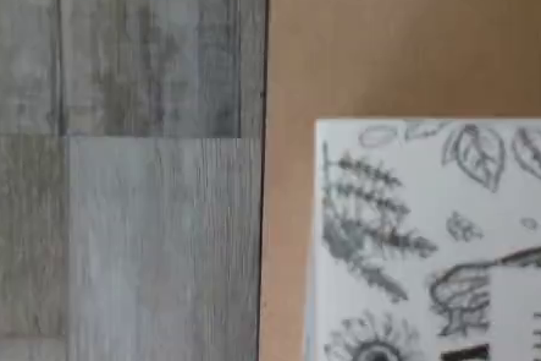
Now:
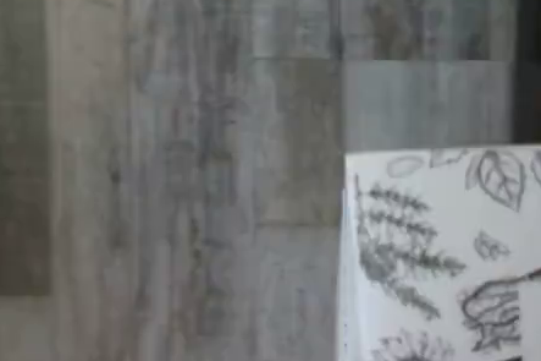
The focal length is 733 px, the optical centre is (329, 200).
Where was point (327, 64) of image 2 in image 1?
[48, 140]
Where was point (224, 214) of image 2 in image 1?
out of view
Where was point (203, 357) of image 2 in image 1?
out of view
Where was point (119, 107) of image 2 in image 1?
out of view
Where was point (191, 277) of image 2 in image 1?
out of view
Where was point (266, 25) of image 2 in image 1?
out of view
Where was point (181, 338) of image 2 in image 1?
out of view
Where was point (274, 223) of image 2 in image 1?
out of view
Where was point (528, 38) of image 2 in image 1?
hidden
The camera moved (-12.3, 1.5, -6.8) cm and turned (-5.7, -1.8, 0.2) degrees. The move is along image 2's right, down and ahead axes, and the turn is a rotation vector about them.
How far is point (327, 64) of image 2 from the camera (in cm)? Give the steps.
Same point in image 1: (48, 140)
Lens distortion: small
With the camera's turn undone = (48, 140) rotated by (5.7, 1.8, -0.2) degrees = (70, 68)
Shift in x = 70 - 327 = -257 px
Pixels from centre = 70 - 329 = -259 px
Depth = (focal length * move right - pixels from centre * move ahead) / shift = (733 * (-12.3) - (-259) * (-6.8)) / (-257) = (-9015.9 - 1761.2) / (-257) = -10777.1 / (-257) = 41.9 cm
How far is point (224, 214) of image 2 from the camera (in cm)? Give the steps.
Same point in image 1: out of view, so can't triangulate
Depth by eye ≈ 43.1 cm
